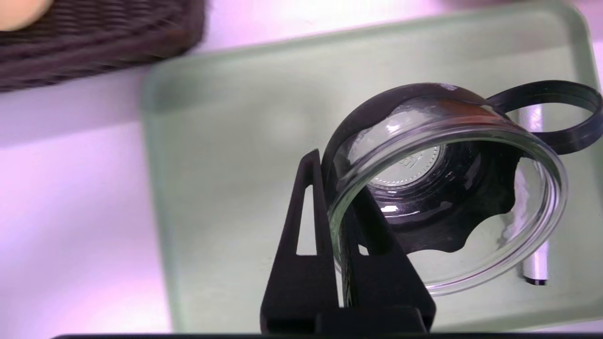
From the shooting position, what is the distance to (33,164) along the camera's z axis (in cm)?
26.8

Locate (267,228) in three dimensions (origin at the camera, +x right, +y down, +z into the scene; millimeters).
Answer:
(-28, 48, 260)

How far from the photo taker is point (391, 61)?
0.873ft

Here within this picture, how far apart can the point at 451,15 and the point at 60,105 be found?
358mm

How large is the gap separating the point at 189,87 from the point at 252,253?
0.155 m

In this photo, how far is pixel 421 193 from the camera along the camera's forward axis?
13.5 cm

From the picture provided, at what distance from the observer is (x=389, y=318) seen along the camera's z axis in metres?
0.050

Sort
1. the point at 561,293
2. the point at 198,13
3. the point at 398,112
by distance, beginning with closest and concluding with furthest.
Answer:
the point at 398,112
the point at 198,13
the point at 561,293

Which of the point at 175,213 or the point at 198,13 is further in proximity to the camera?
the point at 175,213

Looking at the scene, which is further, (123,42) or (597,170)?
(597,170)

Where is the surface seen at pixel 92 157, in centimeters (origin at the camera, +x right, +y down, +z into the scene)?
(-18.6, -1.3, 26.8)

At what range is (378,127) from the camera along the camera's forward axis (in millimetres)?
104

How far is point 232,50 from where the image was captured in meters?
0.263

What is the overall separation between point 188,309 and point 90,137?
175mm

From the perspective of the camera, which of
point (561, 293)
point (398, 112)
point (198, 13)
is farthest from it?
point (561, 293)

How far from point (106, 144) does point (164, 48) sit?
137 millimetres

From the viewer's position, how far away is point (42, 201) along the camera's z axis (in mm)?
267

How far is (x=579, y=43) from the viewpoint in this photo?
10.38 inches

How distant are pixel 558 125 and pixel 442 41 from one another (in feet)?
0.409

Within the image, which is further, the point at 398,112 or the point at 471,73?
the point at 471,73

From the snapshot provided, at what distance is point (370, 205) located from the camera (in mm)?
85

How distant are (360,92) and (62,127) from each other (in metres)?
0.268

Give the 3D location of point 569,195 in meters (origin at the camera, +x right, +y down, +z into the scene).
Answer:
(0.232, 0.021, 0.259)
